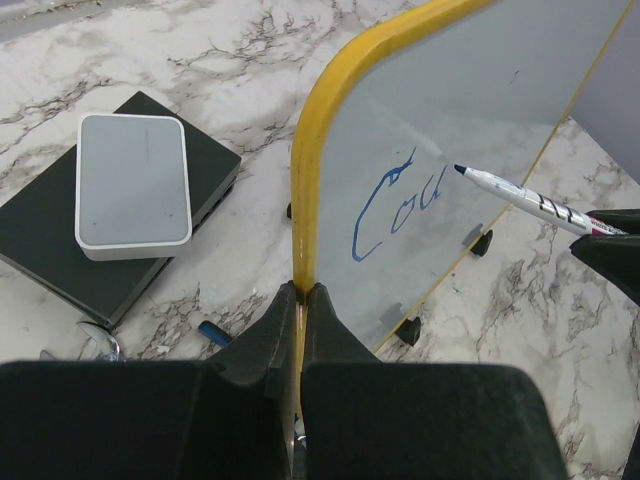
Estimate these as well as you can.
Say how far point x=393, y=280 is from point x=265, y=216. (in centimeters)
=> 17.6 centimeters or so.
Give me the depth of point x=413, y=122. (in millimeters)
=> The depth is 124 millimeters.
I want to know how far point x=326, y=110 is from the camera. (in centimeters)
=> Depth: 8.7 centimeters.
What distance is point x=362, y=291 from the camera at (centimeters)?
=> Somewhere near 19.2 centimeters.
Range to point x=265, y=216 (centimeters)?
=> 36.7 centimeters from the camera.
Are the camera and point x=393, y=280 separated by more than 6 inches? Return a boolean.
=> true
